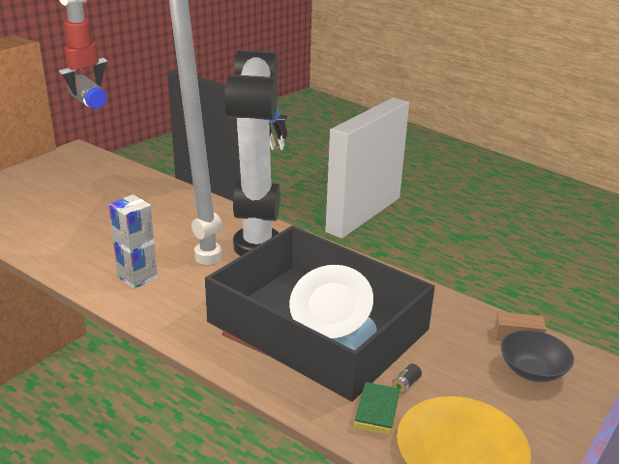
Question: How far does the plate seen at (332, 300) lie from the point of view of this shot?
Answer: around 155 cm

Question: i need the depth for the box seen at (133, 241)
Answer: around 169 cm

Question: Is distance camera to the sponge seen at (377, 408) smaller than 80 cm? True or false?
Answer: false

Question: I need the actual distance from the plate seen at (332, 300) to the block seen at (516, 324), not the on-screen one.
Answer: around 41 cm

Question: Give the depth of point (202, 45) relative to the camera.
Answer: around 447 cm

Question: If I'm looking through this camera, how far away is the block seen at (516, 324)?
Answer: around 159 cm

